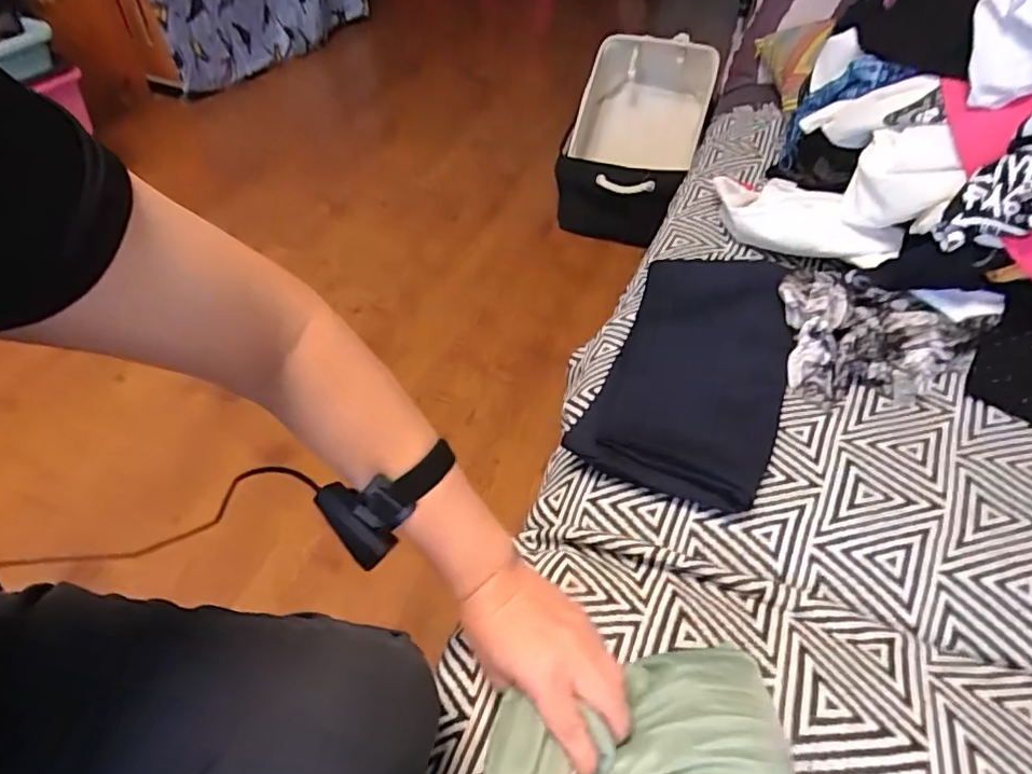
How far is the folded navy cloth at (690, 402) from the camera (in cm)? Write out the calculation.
Edge pixels: (735, 260), (654, 493)
True span ≈ 28.8 cm
Span in pixels = √((735 − 654)² + (493 − 260)²) = 247 px
Focal length ≈ 610 px
Depth = focal length × true span / span in pixels = 610 × 28.8 / 247 = 71.1 cm
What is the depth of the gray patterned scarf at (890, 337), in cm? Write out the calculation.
Edge pixels: (779, 298), (1000, 298)
True span ≈ 26.9 cm
Span in pixels = 1000 − 779 = 221 px
Depth = focal length × true span / span in pixels = 610 × 26.9 / 221 = 74.2 cm
